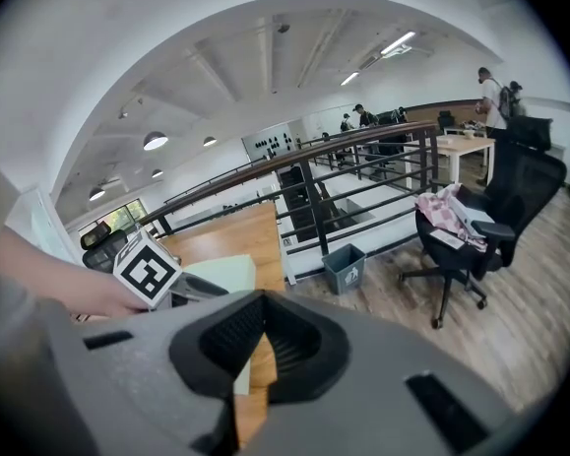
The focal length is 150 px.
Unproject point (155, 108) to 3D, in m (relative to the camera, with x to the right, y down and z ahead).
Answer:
(-3.392, -3.182, 2.348)

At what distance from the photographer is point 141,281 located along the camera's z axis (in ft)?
0.444

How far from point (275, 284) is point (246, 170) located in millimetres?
827

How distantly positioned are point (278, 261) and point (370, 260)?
1.119 metres

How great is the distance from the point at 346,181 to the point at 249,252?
289.3 cm

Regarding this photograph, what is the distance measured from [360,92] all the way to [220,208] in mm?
8520

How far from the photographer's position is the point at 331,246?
4.450ft

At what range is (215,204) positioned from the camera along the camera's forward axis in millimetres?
6502

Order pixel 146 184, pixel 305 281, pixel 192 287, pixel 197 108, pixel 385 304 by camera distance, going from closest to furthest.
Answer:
pixel 192 287
pixel 385 304
pixel 305 281
pixel 197 108
pixel 146 184

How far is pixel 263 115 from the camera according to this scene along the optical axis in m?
5.166

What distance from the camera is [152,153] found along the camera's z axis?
13.853ft

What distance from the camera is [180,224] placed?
21.346ft

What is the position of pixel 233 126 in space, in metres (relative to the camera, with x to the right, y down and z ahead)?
(-2.050, -4.225, 5.149)

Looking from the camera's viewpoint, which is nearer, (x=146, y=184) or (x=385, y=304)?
(x=385, y=304)

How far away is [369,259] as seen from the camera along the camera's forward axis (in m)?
1.244

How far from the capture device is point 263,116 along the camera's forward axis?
518.7cm

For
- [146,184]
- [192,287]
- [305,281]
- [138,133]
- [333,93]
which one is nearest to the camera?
[192,287]

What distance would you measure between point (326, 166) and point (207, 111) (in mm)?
4876

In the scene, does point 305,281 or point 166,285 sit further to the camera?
point 305,281

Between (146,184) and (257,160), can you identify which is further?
(257,160)

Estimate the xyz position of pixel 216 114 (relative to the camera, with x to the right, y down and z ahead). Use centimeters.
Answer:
(-271.2, -462.6, 468.7)

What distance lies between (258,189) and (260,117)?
10.265ft

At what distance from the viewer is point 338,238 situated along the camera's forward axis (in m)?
1.285
